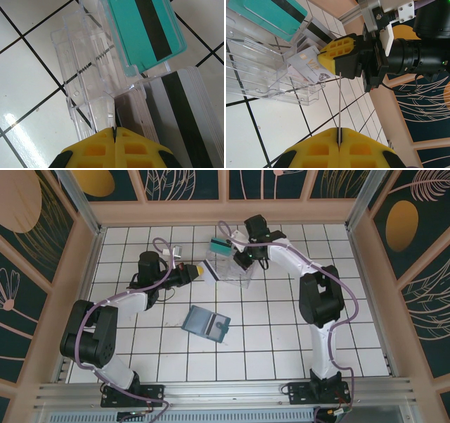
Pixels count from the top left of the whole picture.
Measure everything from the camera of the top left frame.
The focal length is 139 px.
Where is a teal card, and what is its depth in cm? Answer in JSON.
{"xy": [146, 31], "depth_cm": 9.6}
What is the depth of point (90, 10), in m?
0.211
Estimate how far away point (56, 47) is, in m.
0.204
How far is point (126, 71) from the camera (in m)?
0.116
